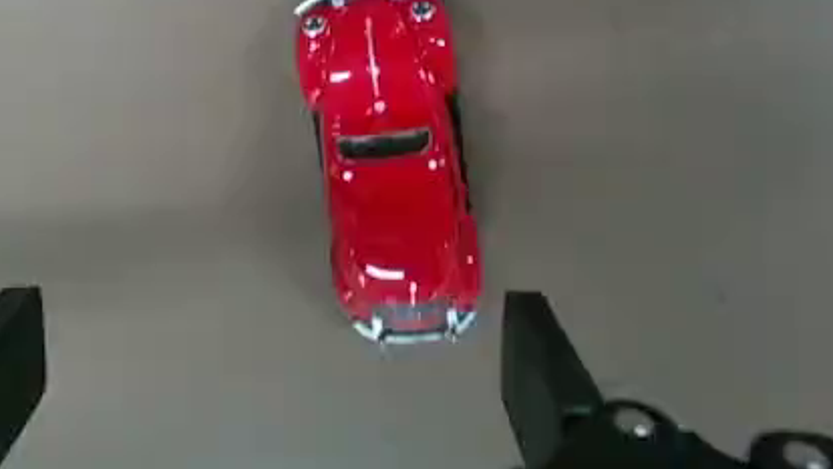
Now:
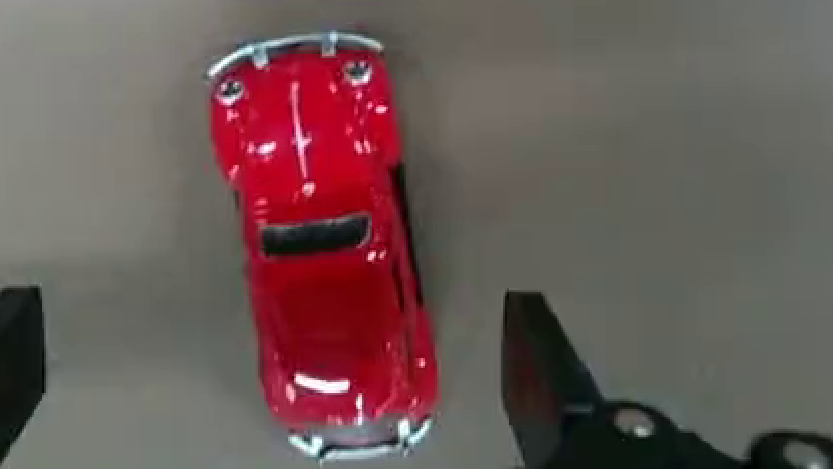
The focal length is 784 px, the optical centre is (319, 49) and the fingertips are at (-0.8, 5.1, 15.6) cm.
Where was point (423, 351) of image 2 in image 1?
[471, 251]
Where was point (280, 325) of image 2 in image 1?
[352, 220]
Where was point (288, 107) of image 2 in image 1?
[363, 39]
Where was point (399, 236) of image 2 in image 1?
[454, 155]
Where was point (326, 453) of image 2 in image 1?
[385, 338]
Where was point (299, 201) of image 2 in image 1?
[371, 116]
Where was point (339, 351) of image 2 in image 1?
[400, 244]
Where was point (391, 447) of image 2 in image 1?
[440, 335]
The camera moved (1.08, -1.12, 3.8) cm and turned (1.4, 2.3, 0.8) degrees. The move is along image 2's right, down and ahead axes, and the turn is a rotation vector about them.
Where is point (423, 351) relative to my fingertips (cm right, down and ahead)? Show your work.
In image 1: (471, 251)
Lens distortion: small
Without the rotation = (471, 251) rotated by (-1.4, -2.3, -0.8) degrees = (442, 268)
Shift in y = 268 − 351 = -83 px
Pixels from centre = 268 − 49 = 219 px
Depth = (focal length × move down − pixels from centre × move ahead) ÷ shift = (784 × (-1.12) − 219 × 3.8) ÷ (-83) = (-878.08 − 832.2) ÷ (-83) = -1710.28 ÷ (-83) = 20.6 cm
Right of the camera = (x − centre x) × depth ÷ focal length = (423 − 319) × 20.6 ÷ 784 = 2.7 cm
Down from the camera = (y − centre y) × depth ÷ focal length = (351 − 49) × 20.6 ÷ 784 = 7.9 cm
Offset = (right, down, depth) − fingertips = (2.7, 7.9, 20.6) − (-0.8, 5.1, 15.6) = (3.5, 2.8, 5.0) cm
If I closed now, would that point be between the fingertips? no
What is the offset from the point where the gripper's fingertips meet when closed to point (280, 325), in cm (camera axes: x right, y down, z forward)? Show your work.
In image 1: (352, 220)
Lens distortion: small
Without the rotation = (352, 220) rotated by (-1.4, -2.3, -0.8) degrees = (323, 240)
Shift in y = 240 − 325 = -85 px
Pixels from centre = 240 − 49 = 191 px
Depth = (focal length × move down − pixels from centre × move ahead) ÷ shift = (784 × (-1.12) − 191 × 3.8) ÷ (-85) = (-878.08 − 725.8) ÷ (-85) = -1603.88 ÷ (-85) = 18.9 cm
Right of the camera = (x − centre x) × depth ÷ focal length = (280 − 319) × 18.9 ÷ 784 = -0.9 cm
Down from the camera = (y − centre y) × depth ÷ focal length = (325 − 49) × 18.9 ÷ 784 = 6.7 cm
Offset = (right, down, depth) − fingertips = (-0.9, 6.7, 18.9) − (-0.8, 5.1, 15.6) = (-0.1, 1.6, 3.3) cm
If I closed now, would that point be between the fingertips? no
